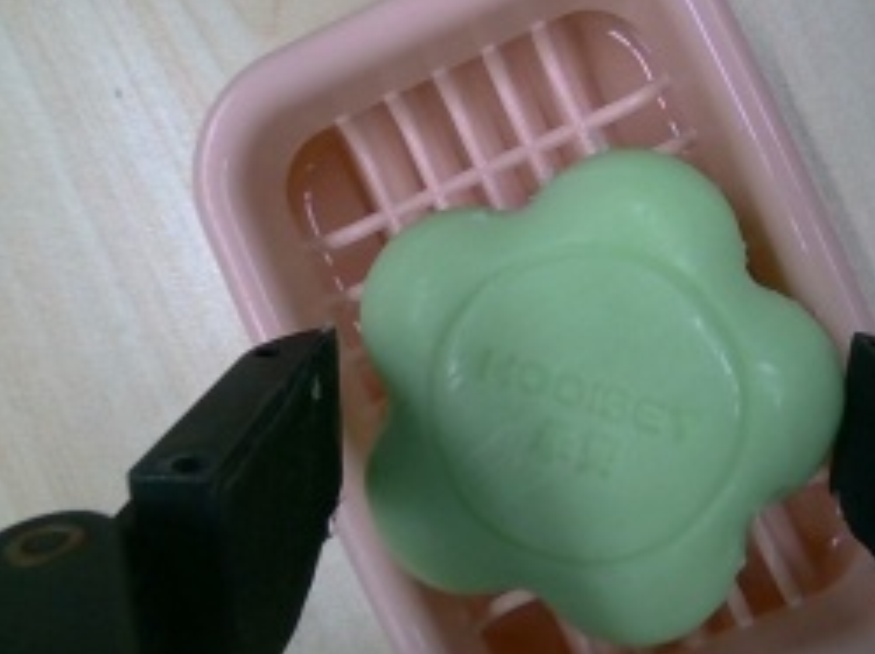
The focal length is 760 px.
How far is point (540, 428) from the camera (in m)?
0.089
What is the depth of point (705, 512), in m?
0.089
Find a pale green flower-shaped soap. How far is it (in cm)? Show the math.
Location: (614, 382)
Edge pixels: (438, 216), (723, 597)
Size in pixels = sqrt((723 - 438)^2 + (597 - 216)^2) = 476 px
True size ≈ 5.2 cm
Depth = focal length * true size / size in pixels = 760 * 5.2 / 476 = 8.3 cm
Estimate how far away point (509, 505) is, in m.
0.090
